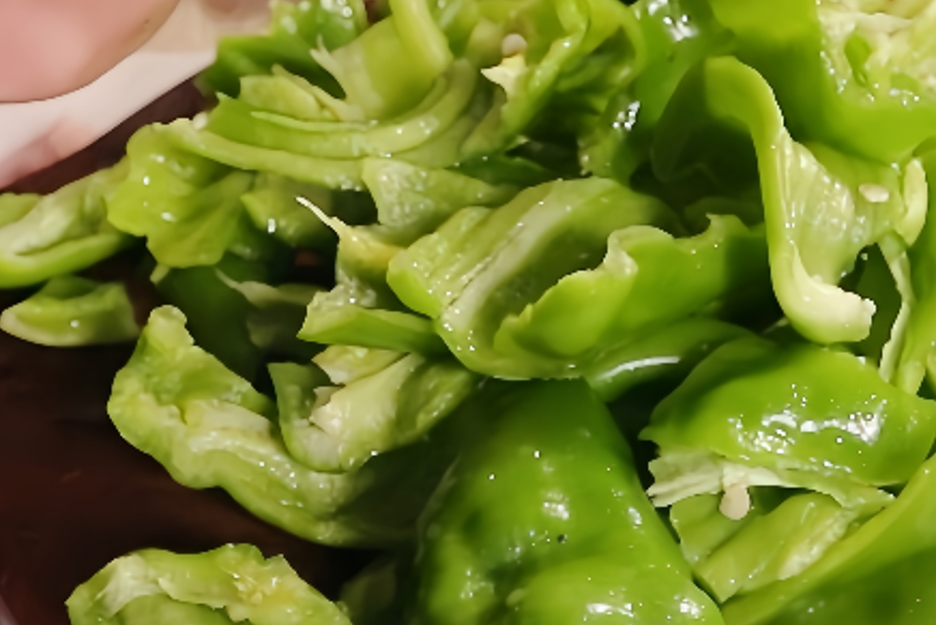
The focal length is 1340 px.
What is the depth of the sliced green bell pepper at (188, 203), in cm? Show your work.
Opposite edges: (124, 175), (238, 239)
Actual span ~ 2.5 cm
Span in pixels = sqrt((238 - 124)**2 + (239 - 175)**2) = 131 px
Distance from the camera = focal length * actual span / span in pixels = 1340 * 2.5 / 131 = 25.6 cm
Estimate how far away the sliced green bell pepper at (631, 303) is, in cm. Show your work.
Opposite edges: (494, 345), (763, 231)
Actual span ~ 4.4 cm
Span in pixels = sqrt((763 - 494)**2 + (345 - 231)**2) = 292 px
Distance from the camera = focal length * actual span / span in pixels = 1340 * 4.4 / 292 = 20.2 cm
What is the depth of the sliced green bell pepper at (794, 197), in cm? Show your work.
Opposite edges: (675, 90), (917, 235)
Actual span ~ 4.5 cm
Span in pixels = sqrt((917 - 675)**2 + (235 - 90)**2) = 282 px
Distance from the camera = focal length * actual span / span in pixels = 1340 * 4.5 / 282 = 21.4 cm
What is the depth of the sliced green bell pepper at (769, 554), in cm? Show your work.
Opposite edges: (713, 599), (863, 510)
Actual span ~ 2.6 cm
Span in pixels = sqrt((863 - 713)**2 + (599 - 510)**2) = 174 px
Distance from the camera = focal length * actual span / span in pixels = 1340 * 2.6 / 174 = 20.0 cm
